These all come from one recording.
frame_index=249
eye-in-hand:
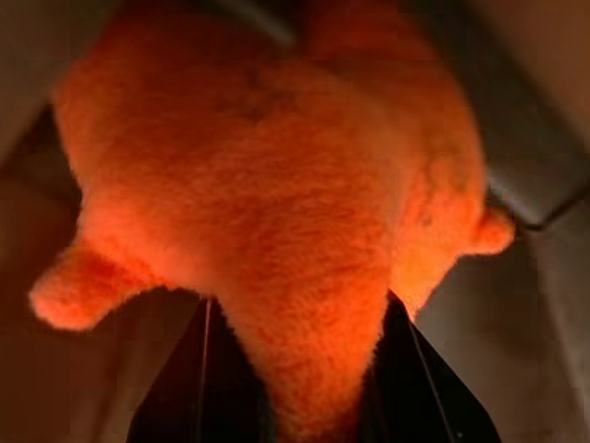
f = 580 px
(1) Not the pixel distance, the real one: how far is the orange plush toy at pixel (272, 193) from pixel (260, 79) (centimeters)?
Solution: 2
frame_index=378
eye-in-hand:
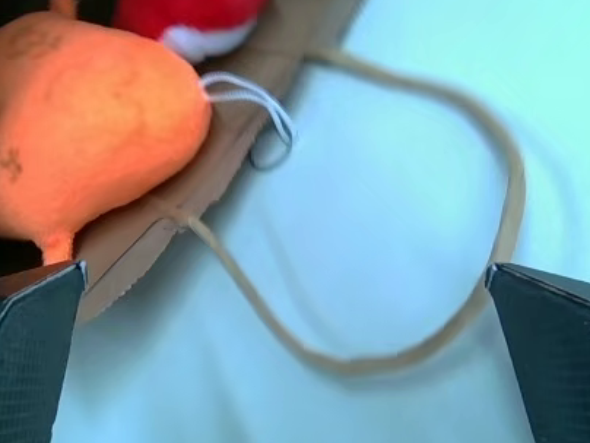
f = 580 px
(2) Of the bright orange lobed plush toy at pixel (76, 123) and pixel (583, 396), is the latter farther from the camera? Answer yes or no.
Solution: No
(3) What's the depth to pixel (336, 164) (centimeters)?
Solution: 18
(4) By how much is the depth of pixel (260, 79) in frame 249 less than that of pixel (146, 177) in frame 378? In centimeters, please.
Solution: 9
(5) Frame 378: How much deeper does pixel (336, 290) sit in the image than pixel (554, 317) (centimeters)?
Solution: 8
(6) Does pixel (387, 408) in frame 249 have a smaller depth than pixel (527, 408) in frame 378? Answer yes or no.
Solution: Yes
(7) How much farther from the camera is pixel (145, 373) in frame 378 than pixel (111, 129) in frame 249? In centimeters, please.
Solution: 10
